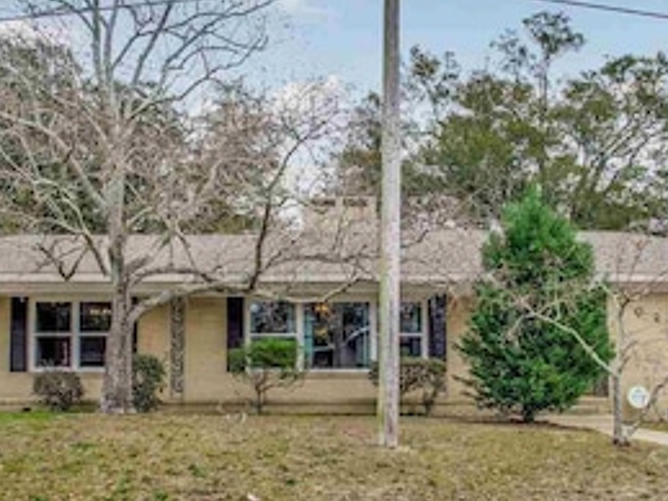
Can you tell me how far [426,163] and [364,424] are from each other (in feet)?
66.7

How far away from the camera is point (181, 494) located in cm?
911

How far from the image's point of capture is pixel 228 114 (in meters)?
14.0

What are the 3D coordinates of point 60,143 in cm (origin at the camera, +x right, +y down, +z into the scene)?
(-406, -158, 1391)

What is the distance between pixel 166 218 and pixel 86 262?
15.3 ft

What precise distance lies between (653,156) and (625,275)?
17.5 metres

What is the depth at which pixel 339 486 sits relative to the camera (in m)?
9.40

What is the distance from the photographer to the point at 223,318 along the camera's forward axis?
18.0 metres

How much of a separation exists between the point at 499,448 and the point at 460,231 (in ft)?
33.7

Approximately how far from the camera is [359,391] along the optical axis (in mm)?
18016

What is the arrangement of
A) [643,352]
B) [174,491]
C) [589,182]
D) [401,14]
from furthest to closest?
[589,182]
[643,352]
[401,14]
[174,491]

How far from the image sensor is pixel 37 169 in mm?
14823

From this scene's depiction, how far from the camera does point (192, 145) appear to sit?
14.1 m

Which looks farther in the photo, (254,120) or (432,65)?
(432,65)

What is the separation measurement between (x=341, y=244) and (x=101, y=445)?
240 inches

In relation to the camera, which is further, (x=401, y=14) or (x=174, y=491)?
(x=401, y=14)

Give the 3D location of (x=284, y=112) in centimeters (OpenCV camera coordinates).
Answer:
(-72, -200, 1370)

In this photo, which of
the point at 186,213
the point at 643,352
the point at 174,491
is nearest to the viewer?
the point at 174,491

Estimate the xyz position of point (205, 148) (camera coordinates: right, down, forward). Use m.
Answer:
(-1.92, -1.50, 13.96)

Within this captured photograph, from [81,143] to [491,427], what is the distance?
7651 millimetres

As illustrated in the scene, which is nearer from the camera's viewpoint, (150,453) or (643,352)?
(150,453)

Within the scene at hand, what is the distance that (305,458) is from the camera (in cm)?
1056

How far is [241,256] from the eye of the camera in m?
19.0
